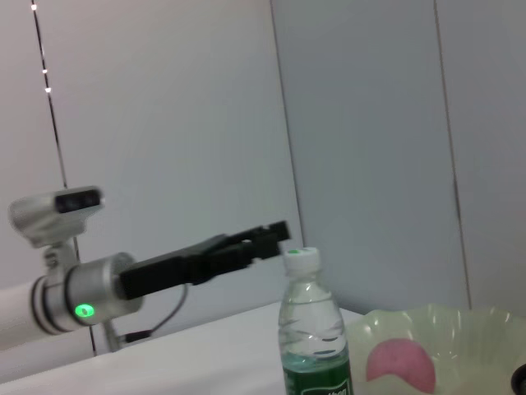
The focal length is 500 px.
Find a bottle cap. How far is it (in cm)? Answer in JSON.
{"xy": [302, 261], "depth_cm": 41.8}
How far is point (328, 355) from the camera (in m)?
0.41
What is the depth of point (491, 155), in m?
0.56
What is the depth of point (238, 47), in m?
0.90
